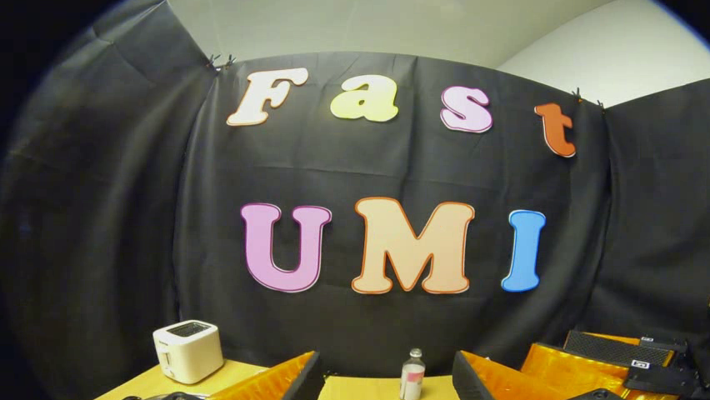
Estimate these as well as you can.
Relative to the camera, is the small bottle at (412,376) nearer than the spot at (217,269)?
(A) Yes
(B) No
(A) Yes
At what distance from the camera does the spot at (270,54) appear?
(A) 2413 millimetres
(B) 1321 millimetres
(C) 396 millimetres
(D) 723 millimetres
(B) 1321 millimetres
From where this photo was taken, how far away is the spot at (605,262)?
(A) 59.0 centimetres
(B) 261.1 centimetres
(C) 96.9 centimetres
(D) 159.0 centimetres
(A) 59.0 centimetres
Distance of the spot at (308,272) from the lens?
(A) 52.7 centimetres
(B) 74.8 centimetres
(B) 74.8 centimetres
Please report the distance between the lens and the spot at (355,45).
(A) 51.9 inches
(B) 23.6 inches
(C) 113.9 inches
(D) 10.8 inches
(A) 51.9 inches
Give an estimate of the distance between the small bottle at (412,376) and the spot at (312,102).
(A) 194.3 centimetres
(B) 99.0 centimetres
(B) 99.0 centimetres
